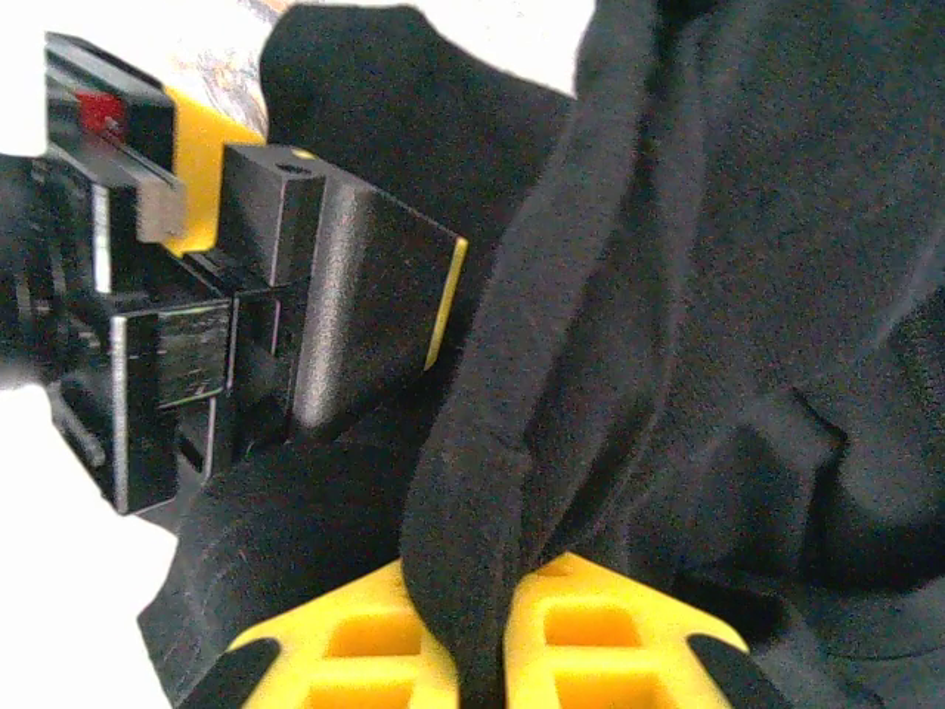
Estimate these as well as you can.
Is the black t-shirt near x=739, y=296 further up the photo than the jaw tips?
Yep.
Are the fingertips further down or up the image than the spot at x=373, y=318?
Down.
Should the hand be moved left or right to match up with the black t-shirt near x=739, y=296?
Right.
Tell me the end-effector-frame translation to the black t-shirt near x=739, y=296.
0.040 meters right; 0.042 meters up; 0.016 meters forward.
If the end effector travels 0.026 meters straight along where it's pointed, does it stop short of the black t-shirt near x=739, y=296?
Nope.
